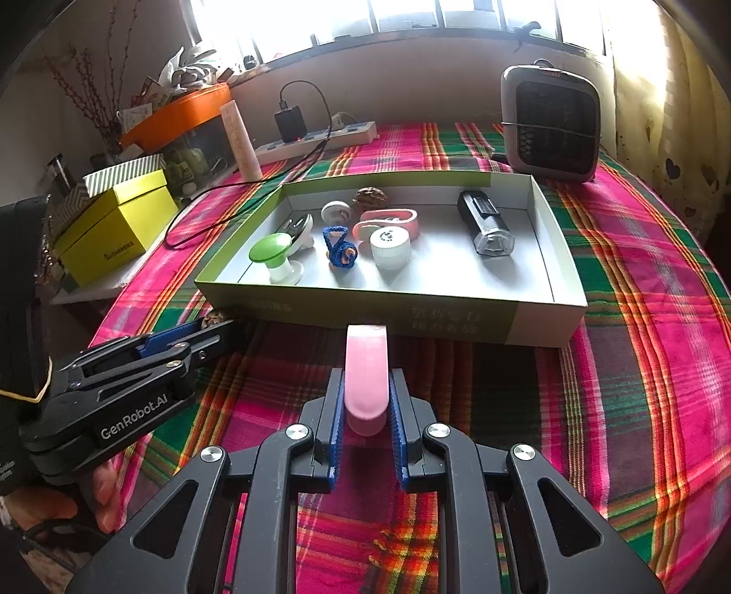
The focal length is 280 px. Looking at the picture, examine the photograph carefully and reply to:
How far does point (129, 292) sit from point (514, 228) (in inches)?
17.51

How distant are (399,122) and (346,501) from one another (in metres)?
0.639

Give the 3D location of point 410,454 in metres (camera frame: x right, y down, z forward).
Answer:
(0.014, 0.043, 0.072)

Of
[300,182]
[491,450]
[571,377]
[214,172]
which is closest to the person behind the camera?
[491,450]

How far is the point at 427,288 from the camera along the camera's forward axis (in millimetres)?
176

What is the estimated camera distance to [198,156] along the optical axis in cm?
46.2

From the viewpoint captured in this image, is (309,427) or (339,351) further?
(339,351)

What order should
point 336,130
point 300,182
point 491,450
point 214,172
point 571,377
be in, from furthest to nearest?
point 214,172
point 336,130
point 300,182
point 571,377
point 491,450

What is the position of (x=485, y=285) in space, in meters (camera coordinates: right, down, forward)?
(0.078, -0.014, 0.167)

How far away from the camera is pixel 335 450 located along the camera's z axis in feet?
0.245

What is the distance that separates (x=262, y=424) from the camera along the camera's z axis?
0.137m

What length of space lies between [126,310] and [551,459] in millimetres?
412

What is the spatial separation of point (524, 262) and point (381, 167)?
231 millimetres

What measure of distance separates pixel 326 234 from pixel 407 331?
92 millimetres

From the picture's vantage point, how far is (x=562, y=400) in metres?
0.110

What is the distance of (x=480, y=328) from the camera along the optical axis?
0.437 ft

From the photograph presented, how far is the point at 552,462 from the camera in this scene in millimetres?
92

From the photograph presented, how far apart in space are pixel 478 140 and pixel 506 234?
29.9 cm

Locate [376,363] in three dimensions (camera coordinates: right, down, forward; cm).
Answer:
(0.5, 2.3, 11.3)

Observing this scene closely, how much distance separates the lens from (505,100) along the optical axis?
0.212 m

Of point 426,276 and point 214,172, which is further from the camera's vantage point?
point 214,172

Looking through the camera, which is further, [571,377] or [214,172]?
[214,172]

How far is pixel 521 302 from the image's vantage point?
0.113m
